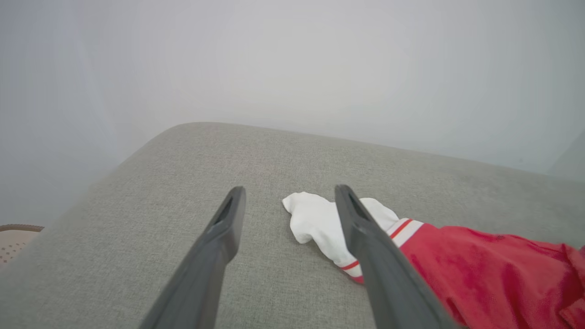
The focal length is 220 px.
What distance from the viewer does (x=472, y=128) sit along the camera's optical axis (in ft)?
1.925

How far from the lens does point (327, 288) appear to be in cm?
20.4

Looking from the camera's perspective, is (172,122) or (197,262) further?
(172,122)

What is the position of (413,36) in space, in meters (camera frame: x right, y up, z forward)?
(0.262, 0.263, 0.473)

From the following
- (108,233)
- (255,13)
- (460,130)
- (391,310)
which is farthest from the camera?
(460,130)

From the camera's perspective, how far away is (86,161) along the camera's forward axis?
2.118 feet

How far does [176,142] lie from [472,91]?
671 mm

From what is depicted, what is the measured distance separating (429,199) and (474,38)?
1.391ft

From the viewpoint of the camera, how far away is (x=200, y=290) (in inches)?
2.26

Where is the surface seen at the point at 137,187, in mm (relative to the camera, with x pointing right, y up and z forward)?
(-202, -38, 288)

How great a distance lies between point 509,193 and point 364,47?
37.9 cm

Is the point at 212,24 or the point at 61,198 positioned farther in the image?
the point at 61,198

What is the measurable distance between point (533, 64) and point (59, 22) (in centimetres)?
110.5

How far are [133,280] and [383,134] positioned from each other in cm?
59.7

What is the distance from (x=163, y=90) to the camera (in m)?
0.572

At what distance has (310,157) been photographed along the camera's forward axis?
0.359 m

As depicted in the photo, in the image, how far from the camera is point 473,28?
0.456 m

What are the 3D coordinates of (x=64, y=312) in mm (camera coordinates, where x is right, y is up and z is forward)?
(-190, -129, 172)

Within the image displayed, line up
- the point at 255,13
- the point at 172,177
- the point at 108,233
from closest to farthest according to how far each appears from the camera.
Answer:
the point at 108,233
the point at 172,177
the point at 255,13

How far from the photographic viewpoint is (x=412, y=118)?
0.580m

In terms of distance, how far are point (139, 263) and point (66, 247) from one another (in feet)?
0.288

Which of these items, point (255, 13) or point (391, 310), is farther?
point (255, 13)

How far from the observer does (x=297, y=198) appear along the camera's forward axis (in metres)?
0.258
